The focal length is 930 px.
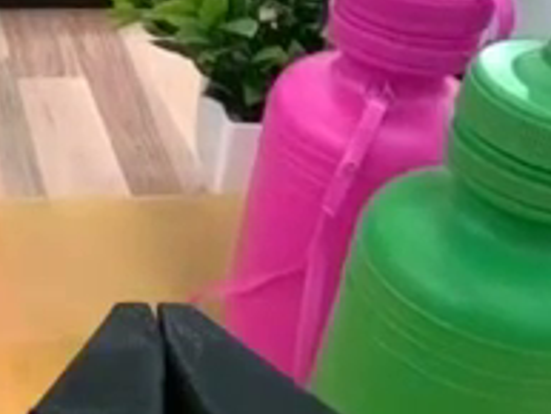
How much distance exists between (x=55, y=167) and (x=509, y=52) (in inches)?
11.80

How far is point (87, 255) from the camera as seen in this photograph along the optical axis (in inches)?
14.37

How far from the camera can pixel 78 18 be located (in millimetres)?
642

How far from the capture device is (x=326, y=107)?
30.5 cm

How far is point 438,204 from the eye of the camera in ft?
0.84

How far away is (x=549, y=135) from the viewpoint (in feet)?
0.73

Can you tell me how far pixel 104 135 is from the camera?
0.52m

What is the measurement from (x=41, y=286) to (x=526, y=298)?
0.20 meters

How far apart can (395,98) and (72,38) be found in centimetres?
36.9

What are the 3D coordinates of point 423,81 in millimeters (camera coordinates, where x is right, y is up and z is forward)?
(43, 38, 297)

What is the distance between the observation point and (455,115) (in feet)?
0.80

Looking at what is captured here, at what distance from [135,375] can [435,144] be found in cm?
22.7

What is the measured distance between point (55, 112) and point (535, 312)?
357 mm

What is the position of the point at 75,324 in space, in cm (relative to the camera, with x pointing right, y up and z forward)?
(-8.3, -4.9, 38.1)

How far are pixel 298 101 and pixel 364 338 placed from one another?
86mm

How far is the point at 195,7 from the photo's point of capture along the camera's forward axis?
15.57 inches

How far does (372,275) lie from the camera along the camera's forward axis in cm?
25.8

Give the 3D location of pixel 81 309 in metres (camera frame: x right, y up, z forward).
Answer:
(-0.080, -0.043, 0.378)
